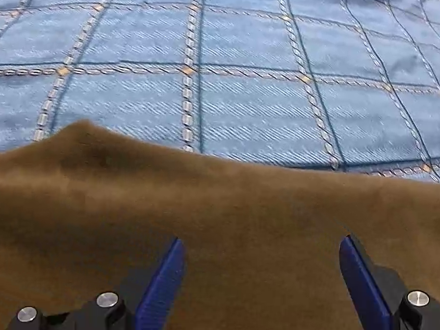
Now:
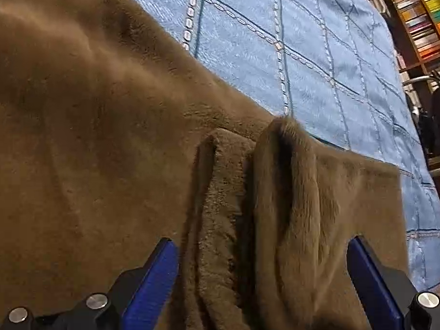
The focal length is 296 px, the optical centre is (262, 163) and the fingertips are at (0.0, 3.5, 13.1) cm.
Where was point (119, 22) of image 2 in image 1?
[94, 155]
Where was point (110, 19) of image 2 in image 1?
[85, 154]
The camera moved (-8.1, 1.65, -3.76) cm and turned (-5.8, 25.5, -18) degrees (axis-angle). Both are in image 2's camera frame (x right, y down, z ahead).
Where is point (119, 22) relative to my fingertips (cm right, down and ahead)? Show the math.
Match in image 1: (94, 155)
Lens distortion: large, but it mostly cancels out here
With the camera's turn undone = (94, 155) rotated by (5.8, -25.5, 18) degrees = (-141, 5)
Parallax in x = -141 - 119 = -260 px
Pixels from centre = -141 - 262 = -403 px
Depth = (focal length × move right - pixels from centre × move ahead) / parallax = (296 × (-8.1) - (-403) × (-3.76)) / (-260) = (-2397.6 - 1515.28) / (-260) = -3912.88 / (-260) = 15.0 cm
Right of the camera ≈ -8.7 cm
Down from the camera ≈ -8.5 cm
Offset = (right, down, depth) - fingertips = (-8.7, -8.5, 15.0) - (0.0, 3.5, 13.1) = (-8.7, -12.0, 1.9) cm
Between the fingers? no
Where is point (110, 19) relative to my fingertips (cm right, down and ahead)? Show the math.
Match in image 1: (85, 154)
Lens distortion: large, but it mostly cancels out here
With the camera's turn undone = (85, 154) rotated by (5.8, -25.5, 18) degrees = (-161, -4)
Parallax in x = -161 - 110 = -271 px
Pixels from centre = -161 - 262 = -423 px
Depth = (focal length × move right - pixels from centre × move ahead) / parallax = (296 × (-8.1) - (-423) × (-3.76)) / (-271) = (-2397.6 - 1590.48) / (-271) = -3988.08 / (-271) = 14.7 cm
Right of the camera ≈ -9.2 cm
Down from the camera ≈ -8.8 cm
Offset = (right, down, depth) - fingertips = (-9.2, -8.8, 14.7) - (0.0, 3.5, 13.1) = (-9.2, -12.3, 1.6) cm
Between the fingers? no
